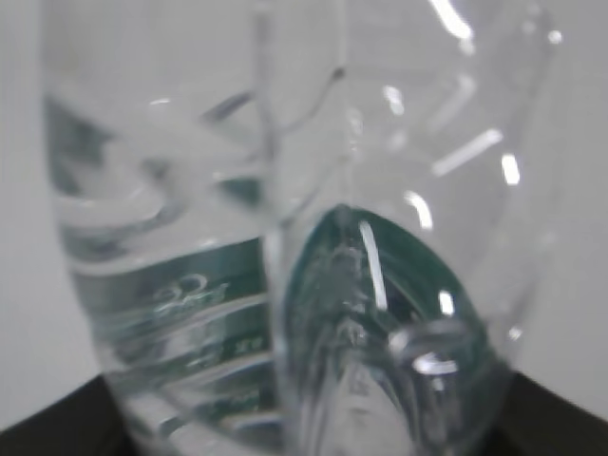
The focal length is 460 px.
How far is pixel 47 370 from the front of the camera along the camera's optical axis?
30.9 centimetres

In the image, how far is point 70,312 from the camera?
0.333 metres

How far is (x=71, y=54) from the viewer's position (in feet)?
1.032

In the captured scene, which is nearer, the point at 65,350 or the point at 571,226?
the point at 571,226

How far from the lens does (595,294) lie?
26.0 cm

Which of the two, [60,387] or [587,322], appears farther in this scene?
[60,387]

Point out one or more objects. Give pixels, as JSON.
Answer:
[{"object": "bottle", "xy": [210, 190]}]

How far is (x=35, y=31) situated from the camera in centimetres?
29.8

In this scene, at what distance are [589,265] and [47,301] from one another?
1.093 ft

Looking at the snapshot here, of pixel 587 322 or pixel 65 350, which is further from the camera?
pixel 65 350

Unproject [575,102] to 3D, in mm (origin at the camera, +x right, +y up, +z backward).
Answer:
(159, 64, -278)

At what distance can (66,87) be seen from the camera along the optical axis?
31.4 centimetres

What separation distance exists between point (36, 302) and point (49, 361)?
4.3 centimetres

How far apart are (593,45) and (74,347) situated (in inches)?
15.45

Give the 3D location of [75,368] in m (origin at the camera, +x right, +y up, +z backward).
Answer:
(-0.166, -0.113, -0.338)

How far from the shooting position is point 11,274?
27.9 centimetres

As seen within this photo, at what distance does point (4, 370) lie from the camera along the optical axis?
273 millimetres
